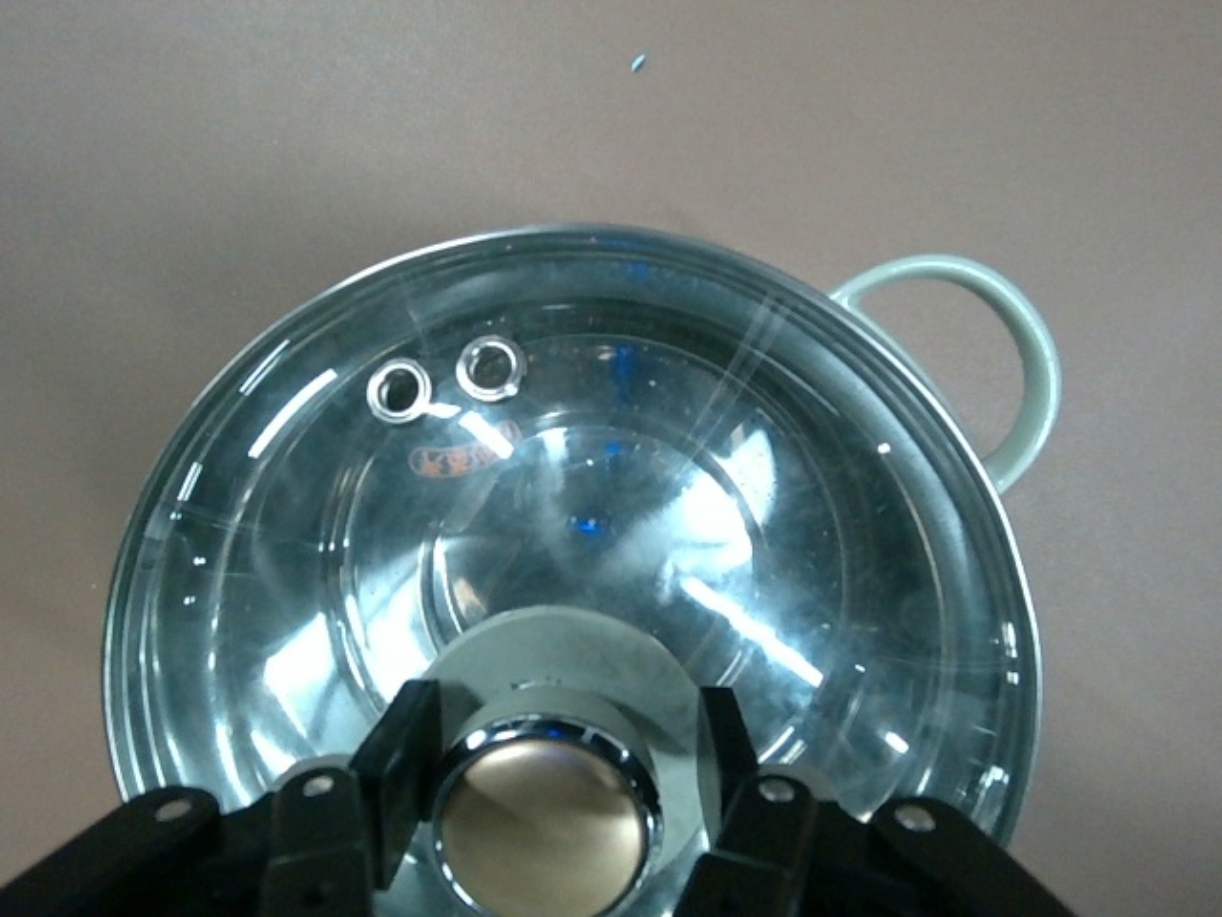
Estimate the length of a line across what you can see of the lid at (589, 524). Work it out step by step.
True size ≈ 22.1 cm
Edges: (138, 505), (1011, 542)
Size in pixels = √((1011 − 138)² + (542 − 505)²) = 874 px
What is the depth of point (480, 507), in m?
0.263
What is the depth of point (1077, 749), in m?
0.338
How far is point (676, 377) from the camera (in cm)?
23.5
